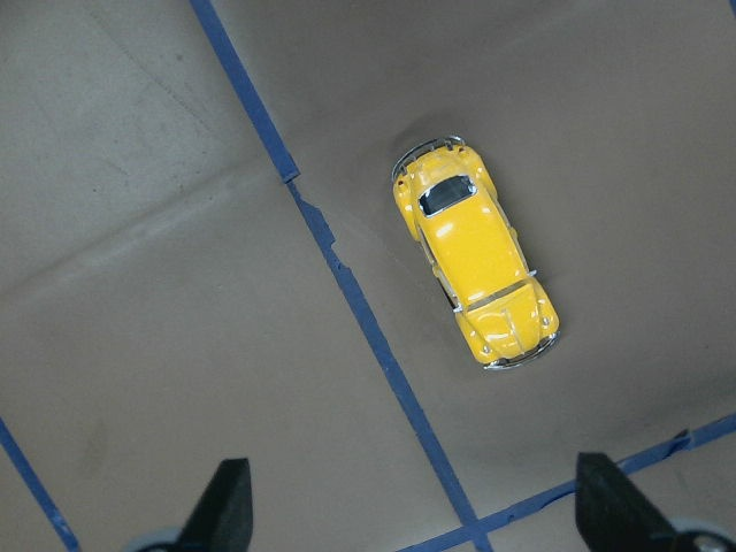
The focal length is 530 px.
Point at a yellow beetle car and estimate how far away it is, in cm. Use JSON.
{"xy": [445, 196], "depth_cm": 25.5}
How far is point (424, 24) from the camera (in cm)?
27.4
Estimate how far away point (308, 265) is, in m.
0.30
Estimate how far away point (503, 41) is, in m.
0.27
